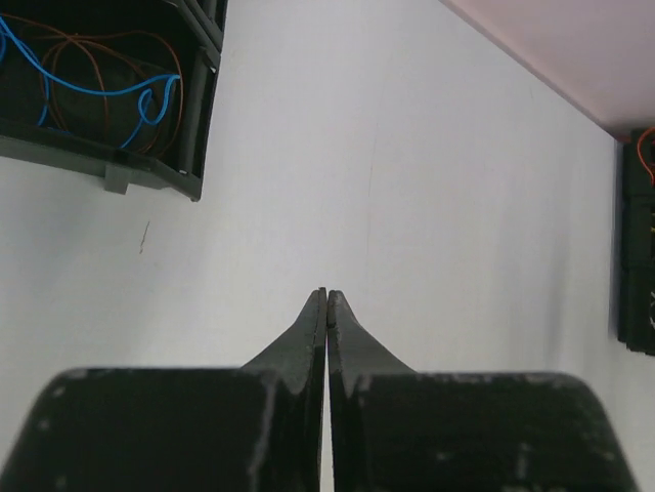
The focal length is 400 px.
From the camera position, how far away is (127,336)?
29.0 centimetres

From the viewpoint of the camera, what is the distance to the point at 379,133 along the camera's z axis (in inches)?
16.76

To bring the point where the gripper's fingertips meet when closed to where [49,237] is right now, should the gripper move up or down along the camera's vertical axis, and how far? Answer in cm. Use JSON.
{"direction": "up", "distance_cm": 2.6}

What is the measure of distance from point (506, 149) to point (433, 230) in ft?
0.599

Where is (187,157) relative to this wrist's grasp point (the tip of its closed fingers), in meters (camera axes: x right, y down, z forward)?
(-0.101, -0.083, 0.136)

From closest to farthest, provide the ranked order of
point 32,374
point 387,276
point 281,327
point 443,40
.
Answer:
point 32,374 < point 281,327 < point 387,276 < point 443,40

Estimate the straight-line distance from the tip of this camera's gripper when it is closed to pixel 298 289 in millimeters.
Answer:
214

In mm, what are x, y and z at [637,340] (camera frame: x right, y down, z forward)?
(456, 136, 590)

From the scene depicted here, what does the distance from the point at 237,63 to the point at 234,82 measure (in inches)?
0.76

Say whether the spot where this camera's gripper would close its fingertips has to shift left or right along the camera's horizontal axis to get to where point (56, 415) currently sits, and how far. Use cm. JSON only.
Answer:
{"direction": "left", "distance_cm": 2.1}

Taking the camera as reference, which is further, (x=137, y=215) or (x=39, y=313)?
(x=137, y=215)

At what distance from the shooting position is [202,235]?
324 mm

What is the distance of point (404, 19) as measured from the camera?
0.462 meters

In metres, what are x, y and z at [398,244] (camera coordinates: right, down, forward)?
(0.072, -0.005, 0.424)

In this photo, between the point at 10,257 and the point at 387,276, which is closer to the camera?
the point at 10,257

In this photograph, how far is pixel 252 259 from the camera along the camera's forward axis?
1.125 feet

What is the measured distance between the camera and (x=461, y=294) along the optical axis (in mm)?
463

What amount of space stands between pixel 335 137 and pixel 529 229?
0.313 meters

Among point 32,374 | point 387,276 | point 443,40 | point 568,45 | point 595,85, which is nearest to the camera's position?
point 32,374

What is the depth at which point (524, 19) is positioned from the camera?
0.527 m

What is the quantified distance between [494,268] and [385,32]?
0.306 m

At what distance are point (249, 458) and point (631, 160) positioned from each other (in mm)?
822

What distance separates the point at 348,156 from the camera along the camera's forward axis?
40.3 cm

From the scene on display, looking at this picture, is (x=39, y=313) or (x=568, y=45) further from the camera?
(x=568, y=45)

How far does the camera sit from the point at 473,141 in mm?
500

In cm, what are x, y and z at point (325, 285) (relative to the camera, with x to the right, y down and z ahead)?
(-0.5, 3.4, 37.5)

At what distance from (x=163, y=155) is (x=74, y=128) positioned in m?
0.061
